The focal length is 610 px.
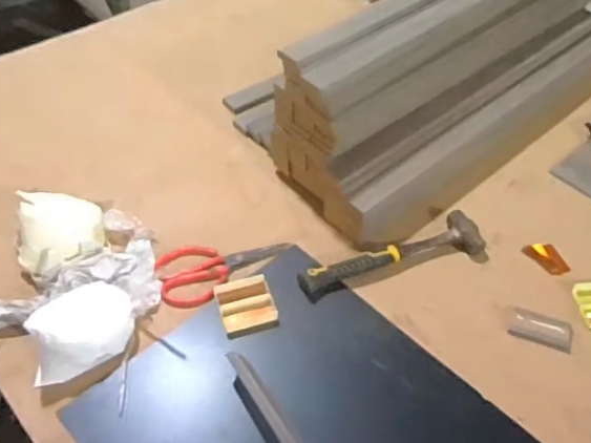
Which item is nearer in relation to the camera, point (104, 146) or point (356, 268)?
point (356, 268)

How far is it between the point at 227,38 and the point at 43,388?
0.78 meters

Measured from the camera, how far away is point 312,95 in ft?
2.64

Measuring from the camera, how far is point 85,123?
108.9 centimetres

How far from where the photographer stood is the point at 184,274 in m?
0.83

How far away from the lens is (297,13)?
1.29 metres

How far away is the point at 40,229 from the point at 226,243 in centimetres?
24.7

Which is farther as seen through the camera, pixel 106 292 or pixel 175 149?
pixel 175 149

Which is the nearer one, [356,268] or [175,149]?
[356,268]

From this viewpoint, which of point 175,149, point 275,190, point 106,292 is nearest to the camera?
point 106,292

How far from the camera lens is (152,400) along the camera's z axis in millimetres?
718

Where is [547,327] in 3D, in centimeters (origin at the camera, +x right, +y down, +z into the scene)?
(32.9, 13.8, 77.7)

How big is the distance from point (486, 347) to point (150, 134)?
663 mm

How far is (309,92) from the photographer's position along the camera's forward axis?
0.81 metres

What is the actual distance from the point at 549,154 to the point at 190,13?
0.78 metres

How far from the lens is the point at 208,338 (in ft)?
2.56

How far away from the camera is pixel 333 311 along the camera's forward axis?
80.5cm

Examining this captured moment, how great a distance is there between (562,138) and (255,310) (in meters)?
0.61

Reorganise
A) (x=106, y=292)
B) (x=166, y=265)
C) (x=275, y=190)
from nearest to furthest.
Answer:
(x=106, y=292), (x=166, y=265), (x=275, y=190)

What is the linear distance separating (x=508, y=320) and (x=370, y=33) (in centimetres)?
43.5

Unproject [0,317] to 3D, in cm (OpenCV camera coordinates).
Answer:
(-36.2, 11.8, 76.8)

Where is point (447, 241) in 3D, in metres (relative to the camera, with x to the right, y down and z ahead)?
(0.221, 0.030, 0.870)

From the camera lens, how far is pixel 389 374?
753 millimetres
